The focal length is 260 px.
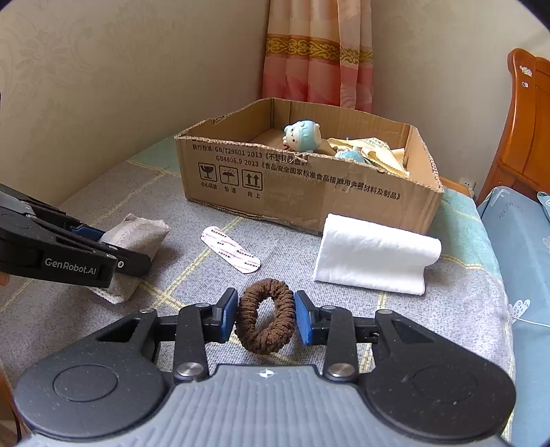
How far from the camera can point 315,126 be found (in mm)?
315

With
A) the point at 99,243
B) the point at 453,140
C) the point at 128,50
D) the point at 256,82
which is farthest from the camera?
the point at 453,140

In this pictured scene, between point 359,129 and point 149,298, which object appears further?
point 359,129

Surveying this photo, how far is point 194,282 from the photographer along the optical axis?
19.3 cm

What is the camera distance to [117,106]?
322 mm

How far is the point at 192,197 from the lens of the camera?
0.267 metres

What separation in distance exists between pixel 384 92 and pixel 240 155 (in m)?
0.973

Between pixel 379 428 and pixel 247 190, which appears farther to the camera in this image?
pixel 247 190

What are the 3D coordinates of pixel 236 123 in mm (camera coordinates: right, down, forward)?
(-42, -152, 321)

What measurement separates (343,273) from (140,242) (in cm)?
16.2

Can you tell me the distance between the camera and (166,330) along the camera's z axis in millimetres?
88

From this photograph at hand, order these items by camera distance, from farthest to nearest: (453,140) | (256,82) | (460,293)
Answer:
(453,140) → (256,82) → (460,293)

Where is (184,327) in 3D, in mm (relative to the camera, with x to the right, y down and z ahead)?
(-28, 31, 80)

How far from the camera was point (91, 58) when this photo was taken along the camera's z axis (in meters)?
0.236

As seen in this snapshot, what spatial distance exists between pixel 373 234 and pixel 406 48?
1031 millimetres

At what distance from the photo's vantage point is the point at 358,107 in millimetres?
719

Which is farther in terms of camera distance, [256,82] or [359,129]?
[256,82]

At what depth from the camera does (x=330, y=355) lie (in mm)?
65

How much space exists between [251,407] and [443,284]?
214 mm

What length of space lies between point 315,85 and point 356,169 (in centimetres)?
59.8

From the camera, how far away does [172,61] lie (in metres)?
0.380

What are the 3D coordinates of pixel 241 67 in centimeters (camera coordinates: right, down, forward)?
(-7.1, -45.5, 58.1)

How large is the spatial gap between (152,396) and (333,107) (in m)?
0.425
